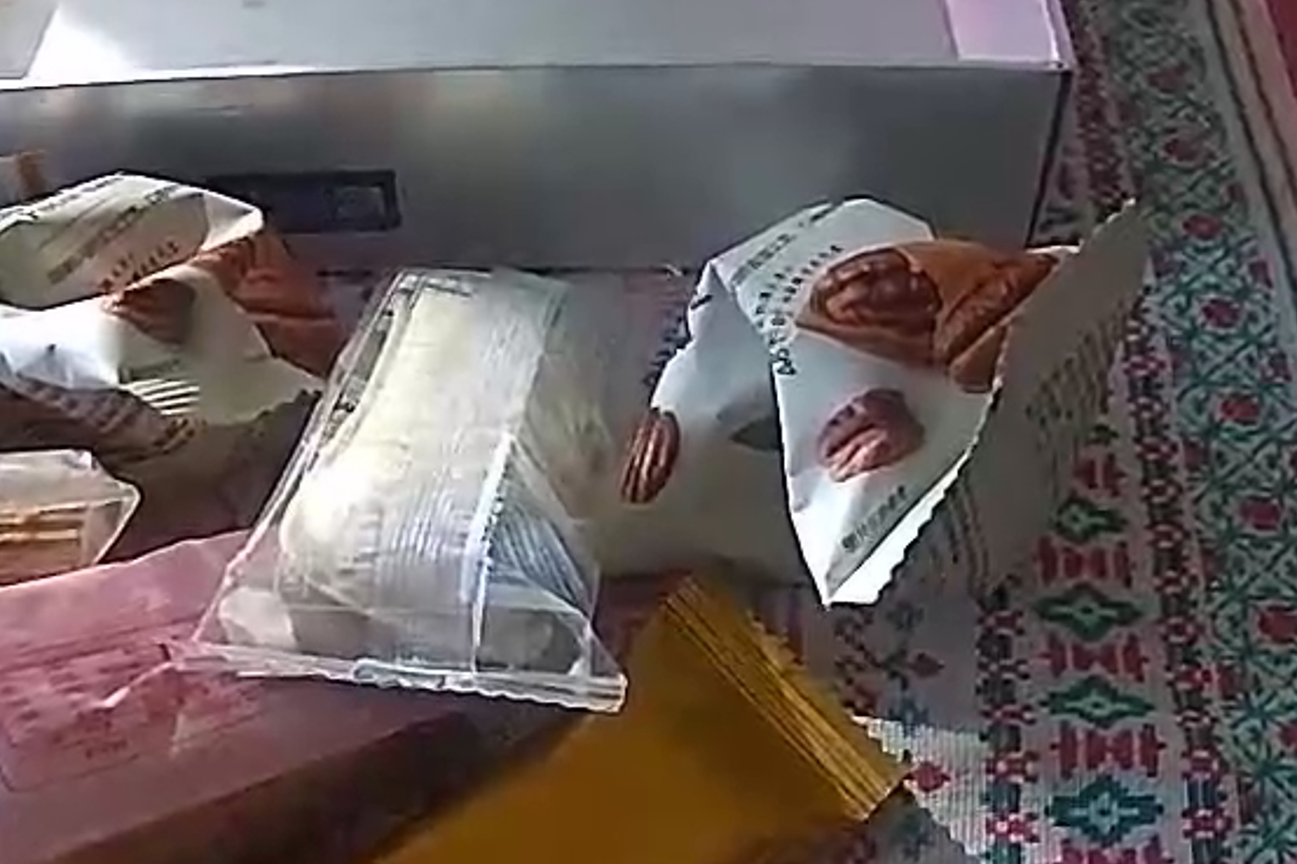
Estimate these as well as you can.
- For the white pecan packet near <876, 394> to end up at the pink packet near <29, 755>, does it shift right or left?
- Left
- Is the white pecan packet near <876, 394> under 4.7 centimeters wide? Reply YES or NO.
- NO
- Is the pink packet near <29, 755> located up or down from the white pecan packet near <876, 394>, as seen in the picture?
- Down
